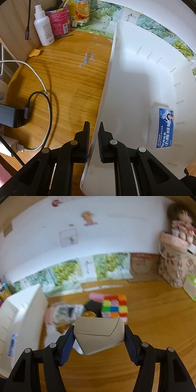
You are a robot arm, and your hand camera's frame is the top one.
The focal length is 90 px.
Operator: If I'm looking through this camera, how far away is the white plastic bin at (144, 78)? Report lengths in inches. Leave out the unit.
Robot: 8
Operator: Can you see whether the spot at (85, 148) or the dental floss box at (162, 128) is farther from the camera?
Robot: dental floss box at (162, 128)
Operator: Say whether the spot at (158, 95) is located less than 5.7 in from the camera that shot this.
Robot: no
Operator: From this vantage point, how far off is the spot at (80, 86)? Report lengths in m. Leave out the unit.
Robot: 0.19
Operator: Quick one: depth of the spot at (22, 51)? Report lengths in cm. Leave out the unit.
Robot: 16
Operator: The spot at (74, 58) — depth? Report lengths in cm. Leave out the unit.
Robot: 21
